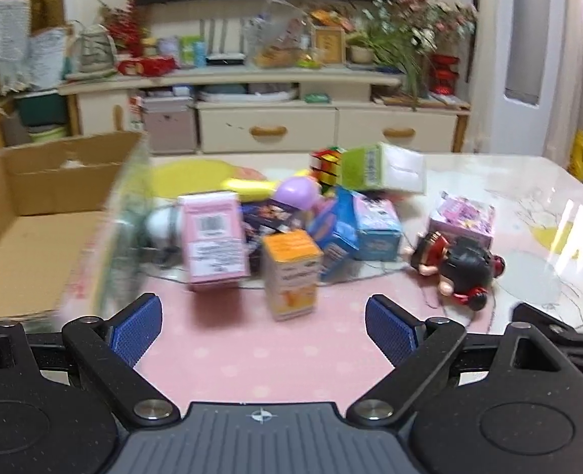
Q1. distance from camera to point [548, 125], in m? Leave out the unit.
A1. 1.131

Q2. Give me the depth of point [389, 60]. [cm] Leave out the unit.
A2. 132.0

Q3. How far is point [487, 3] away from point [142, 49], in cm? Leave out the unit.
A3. 139.0

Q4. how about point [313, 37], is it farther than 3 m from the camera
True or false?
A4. false

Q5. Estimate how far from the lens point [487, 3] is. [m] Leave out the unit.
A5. 1.072

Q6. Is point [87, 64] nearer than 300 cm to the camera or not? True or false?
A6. true

